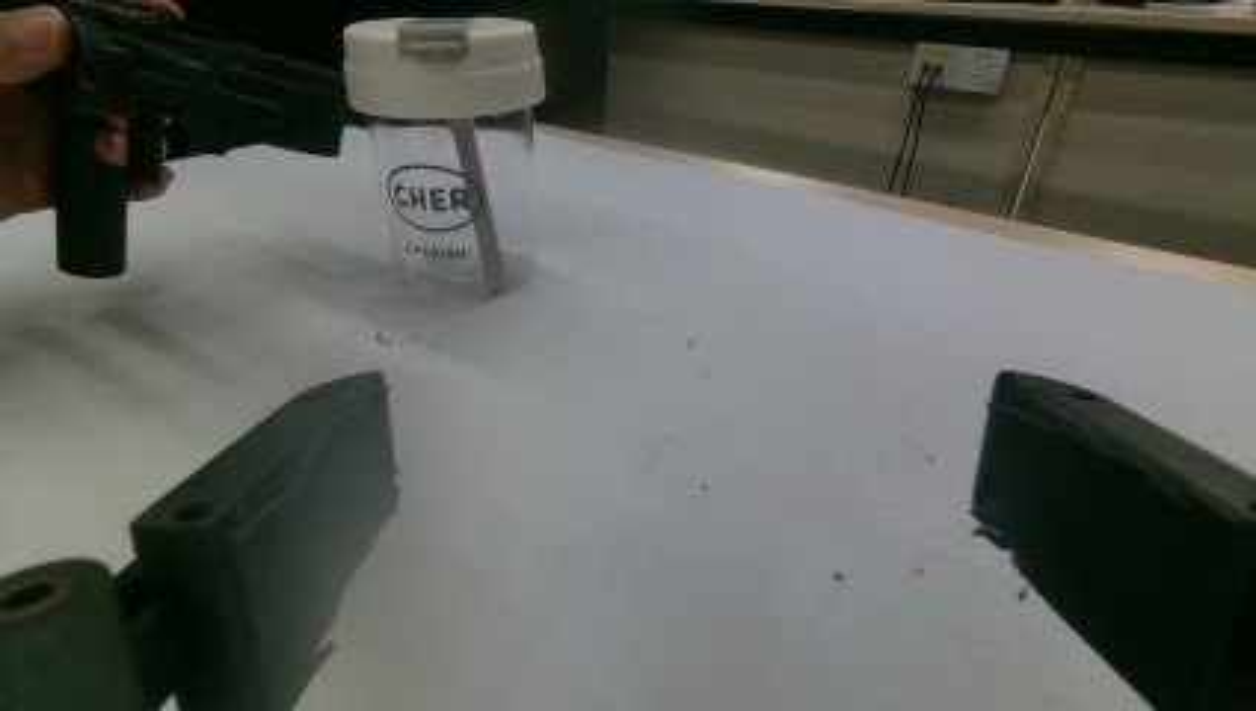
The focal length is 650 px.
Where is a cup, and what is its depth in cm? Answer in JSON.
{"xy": [442, 72], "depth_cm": 24.7}
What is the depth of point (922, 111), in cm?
136.3
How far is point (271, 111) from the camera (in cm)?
22.5
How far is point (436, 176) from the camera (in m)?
0.269
